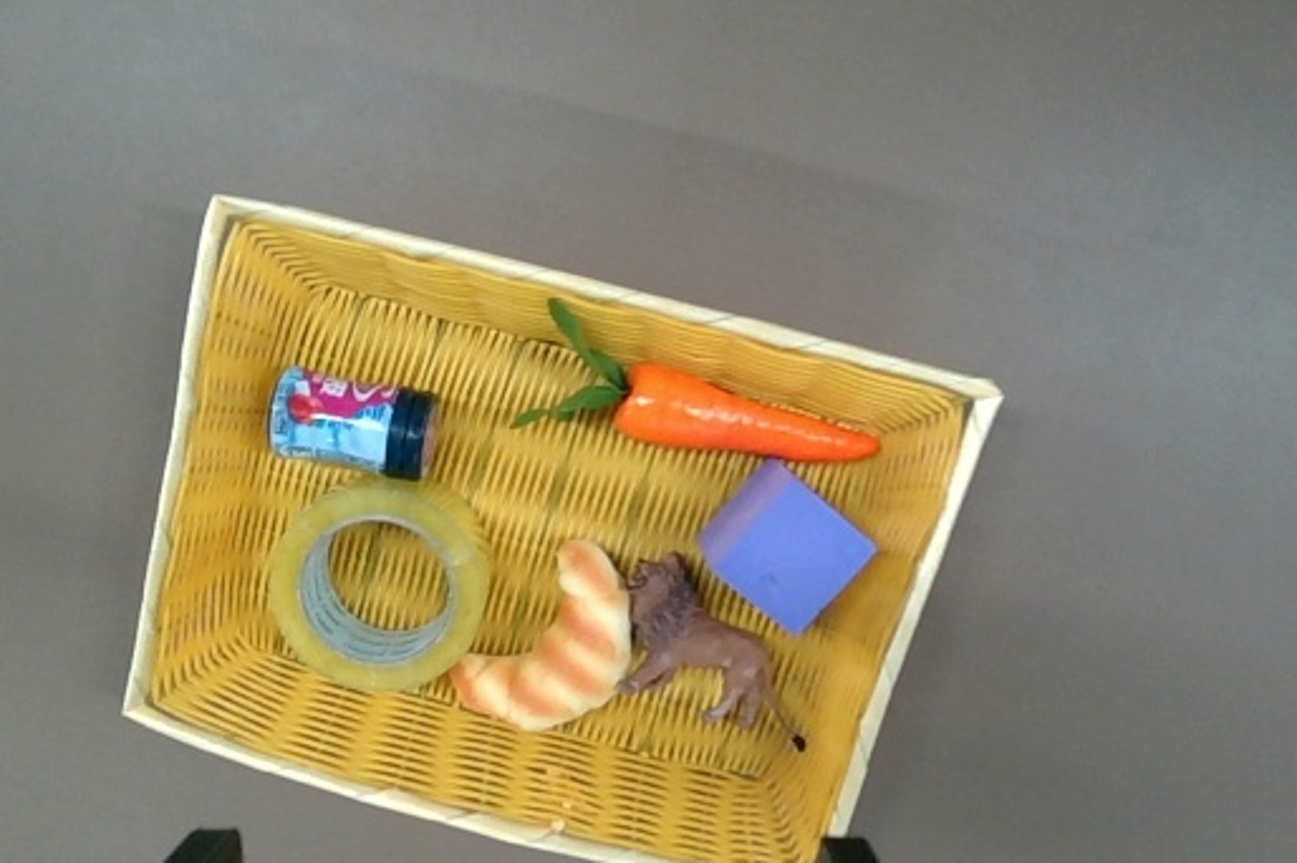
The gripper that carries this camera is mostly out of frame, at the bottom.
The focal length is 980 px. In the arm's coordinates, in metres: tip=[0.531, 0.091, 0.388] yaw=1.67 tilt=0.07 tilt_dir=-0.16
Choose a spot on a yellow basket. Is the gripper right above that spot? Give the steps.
Yellow basket: at (644, 788)
Where the gripper would land: (590, 483)
Offset right in the image ≈ 0.028 m
Offset up in the image ≈ -0.171 m
Image right, in the arm's axes = (cos(yaw), sin(yaw)) = (cos(1.67), sin(1.67)) = (-0.099, 0.995)
Image up, in the arm's axes = (-sin(yaw), cos(yaw)) = (-0.995, -0.099)
Move = offset right × image right + offset up × image up = 0.028 × (-0.099, 0.995) + (-0.171) × (-0.995, -0.099) = (0.167, 0.045) m
Goal = tip + move = (0.531, 0.091) + (0.167, 0.045) = (0.698, 0.136) m
Length of the move = √(0.167² + 0.045²) = 0.173 m
Lined up (within 0.02 m)? 0.173 ≥ 0.02, so no
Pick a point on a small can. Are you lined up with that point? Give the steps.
Small can: at (326, 417)
Where the gripper would land: (590, 483)
Offset right in the image ≈ -0.130 m
Offset up in the image ≈ 0.043 m
Image right, in the arm's axes = (cos(yaw), sin(yaw)) = (cos(1.67), sin(1.67)) = (-0.099, 0.995)
Image up, in the arm's axes = (-sin(yaw), cos(yaw)) = (-0.995, -0.099)
Move = offset right × image right + offset up × image up = -0.130 × (-0.099, 0.995) + 0.043 × (-0.995, -0.099) = (-0.030, -0.134) m
Goal = tip + move = (0.531, 0.091) + (-0.030, -0.134) = (0.501, -0.043) m
Length of the move = √((-0.030)² + (-0.134)²) = 0.137 m
Lined up (within 0.02 m)? 0.137 ≥ 0.02, so no
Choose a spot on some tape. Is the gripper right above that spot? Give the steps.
Tape: at (336, 644)
Where the gripper would land: (590, 483)
Offset right in the image ≈ -0.133 m
Offset up in the image ≈ -0.076 m
Image right, in the arm's axes = (cos(yaw), sin(yaw)) = (cos(1.67), sin(1.67)) = (-0.099, 0.995)
Image up, in the arm's axes = (-sin(yaw), cos(yaw)) = (-0.995, -0.099)
Move = offset right × image right + offset up × image up = -0.133 × (-0.099, 0.995) + (-0.076) × (-0.995, -0.099) = (0.089, -0.125) m
Goal = tip + move = (0.531, 0.091) + (0.089, -0.125) = (0.620, -0.034) m
Length of the move = √(0.089² + (-0.125)²) = 0.153 m
Lined up (within 0.02 m)? 0.153 ≥ 0.02, so no
